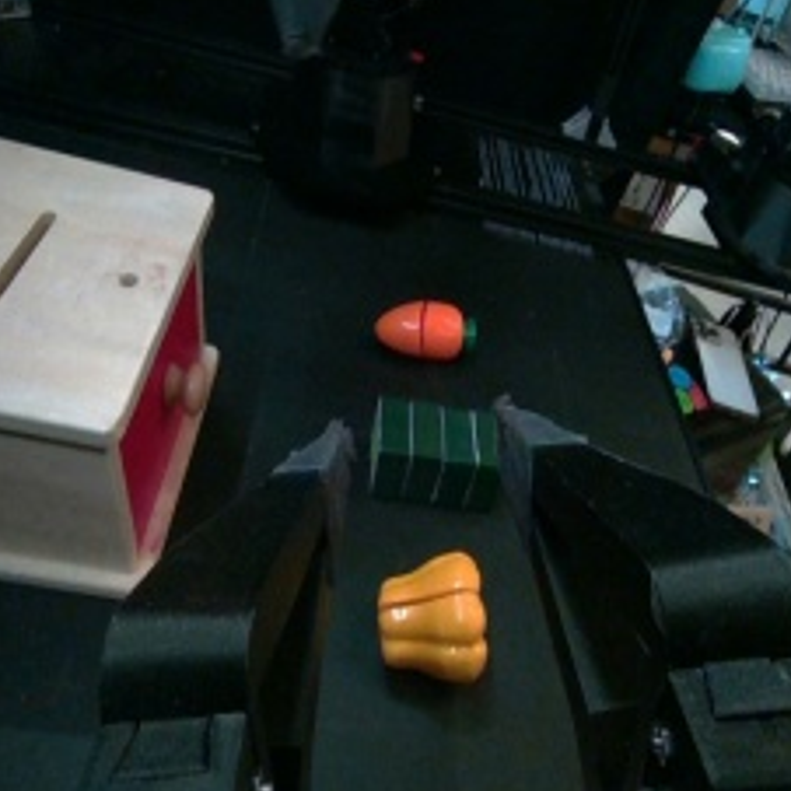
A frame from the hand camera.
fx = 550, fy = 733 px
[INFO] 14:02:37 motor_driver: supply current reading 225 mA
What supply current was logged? 225 mA
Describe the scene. A black two-fingered gripper reaches over a dark surface holding an orange toy carrot, a dark green striped block and a yellow-orange toy pepper. A pale wooden box with a red front and a round knob stands on the left. Assorted clutter is visible in the background on the right.
Distance of the dark green block seen at (432,449) from the lens? It's 339mm away.
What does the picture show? A robot gripper is positioned over toy vegetables and a green block on a dark surface, beside a wooden box.
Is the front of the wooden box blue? No, the front of the wooden box is red.
wondering how long the carrot seen at (425,330) is My estimate is 78mm.
